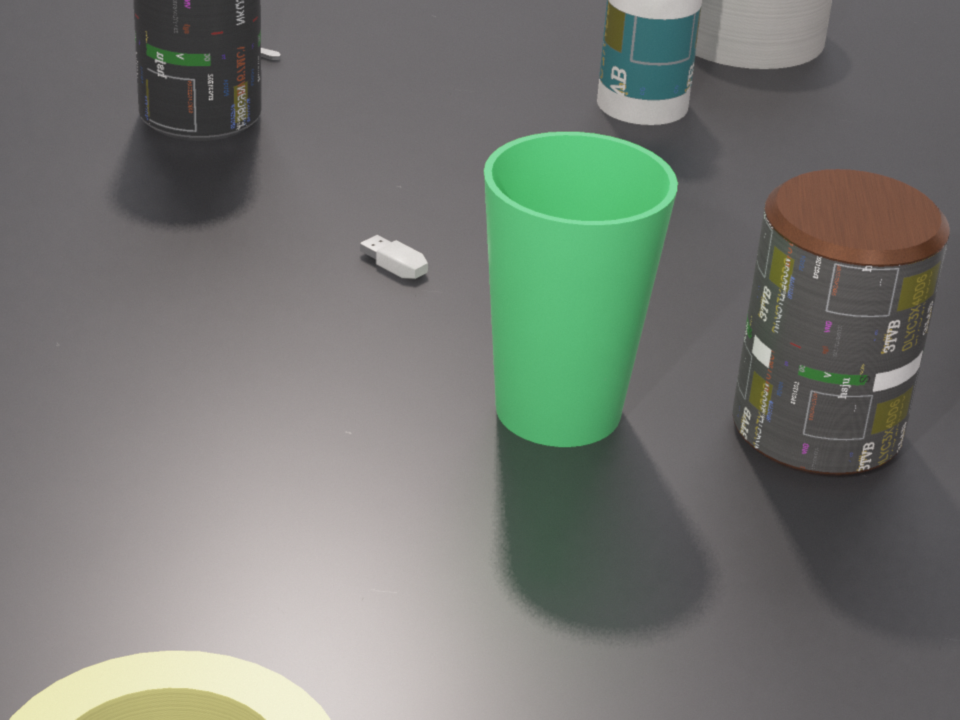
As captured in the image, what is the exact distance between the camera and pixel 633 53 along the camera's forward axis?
1046 mm

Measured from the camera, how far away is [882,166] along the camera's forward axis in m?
1.042

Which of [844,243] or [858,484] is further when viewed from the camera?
[858,484]

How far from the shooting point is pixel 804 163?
1.040 m

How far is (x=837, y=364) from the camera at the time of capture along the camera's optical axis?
77.0 cm

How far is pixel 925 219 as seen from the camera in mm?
768

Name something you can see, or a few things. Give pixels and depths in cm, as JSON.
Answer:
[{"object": "cup", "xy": [571, 277], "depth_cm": 75.6}]

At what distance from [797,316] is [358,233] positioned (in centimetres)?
26.6

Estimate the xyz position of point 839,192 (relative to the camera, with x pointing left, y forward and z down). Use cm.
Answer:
(-14.6, 78.2, -6.8)

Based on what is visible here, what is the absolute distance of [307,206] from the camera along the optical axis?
3.184 ft

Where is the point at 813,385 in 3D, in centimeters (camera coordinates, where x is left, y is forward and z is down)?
(-13.5, 77.9, 1.0)

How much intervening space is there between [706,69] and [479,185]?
8.08 inches

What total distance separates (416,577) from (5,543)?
15.9cm

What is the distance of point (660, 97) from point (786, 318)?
316 millimetres

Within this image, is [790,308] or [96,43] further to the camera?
[96,43]

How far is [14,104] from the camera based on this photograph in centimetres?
104.5

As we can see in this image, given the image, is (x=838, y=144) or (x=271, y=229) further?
(x=838, y=144)

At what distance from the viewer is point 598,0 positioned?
1.208 metres
